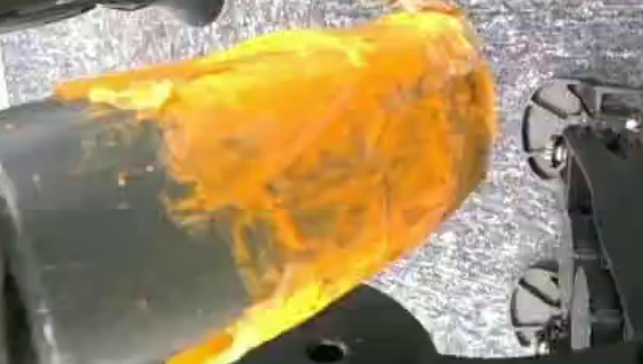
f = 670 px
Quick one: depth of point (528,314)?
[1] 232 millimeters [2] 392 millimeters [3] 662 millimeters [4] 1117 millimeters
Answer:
3
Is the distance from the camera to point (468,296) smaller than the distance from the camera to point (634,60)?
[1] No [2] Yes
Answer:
1
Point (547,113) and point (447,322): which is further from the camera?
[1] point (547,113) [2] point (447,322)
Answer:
2
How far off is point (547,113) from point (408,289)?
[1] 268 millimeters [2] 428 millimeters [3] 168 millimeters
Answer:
1
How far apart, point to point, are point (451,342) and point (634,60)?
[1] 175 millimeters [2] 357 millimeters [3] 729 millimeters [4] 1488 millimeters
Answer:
2
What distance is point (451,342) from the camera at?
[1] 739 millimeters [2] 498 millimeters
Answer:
1
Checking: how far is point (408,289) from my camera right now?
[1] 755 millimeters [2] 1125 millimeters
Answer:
1
